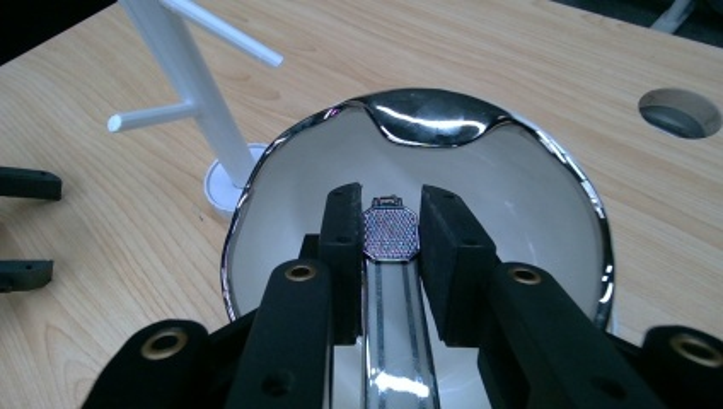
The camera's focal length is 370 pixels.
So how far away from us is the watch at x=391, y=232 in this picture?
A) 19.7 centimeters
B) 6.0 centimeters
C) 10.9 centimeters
C
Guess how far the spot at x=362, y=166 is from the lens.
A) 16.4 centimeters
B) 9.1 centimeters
A
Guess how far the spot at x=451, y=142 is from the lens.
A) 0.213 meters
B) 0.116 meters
B
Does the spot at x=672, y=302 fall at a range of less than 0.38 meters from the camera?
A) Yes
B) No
A
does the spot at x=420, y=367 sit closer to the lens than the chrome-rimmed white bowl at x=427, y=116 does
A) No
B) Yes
B
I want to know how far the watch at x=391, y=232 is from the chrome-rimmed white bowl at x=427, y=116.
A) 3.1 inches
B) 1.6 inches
B
